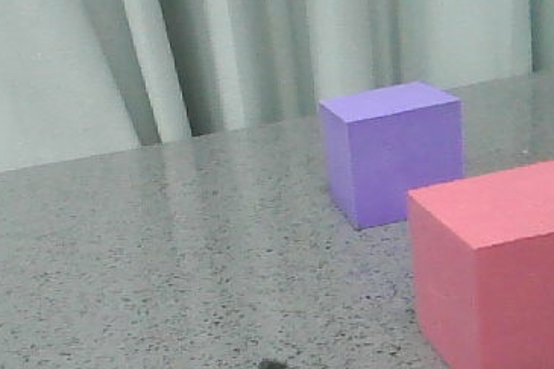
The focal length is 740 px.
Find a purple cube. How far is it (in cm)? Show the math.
Location: (392, 138)
Edges: (327, 165), (462, 142)
Size in the image = √((462 - 327)² + (165 - 142)²) = 137 px
Actual size ≈ 7.7 cm
Distance from the camera = focal length × actual size / size in the image = 740 × 7.7 / 137 = 41.6 cm
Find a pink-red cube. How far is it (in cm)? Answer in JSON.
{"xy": [533, 257], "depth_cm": 22.6}
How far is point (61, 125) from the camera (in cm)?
62.4
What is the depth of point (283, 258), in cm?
37.8
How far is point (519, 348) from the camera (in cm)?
23.7
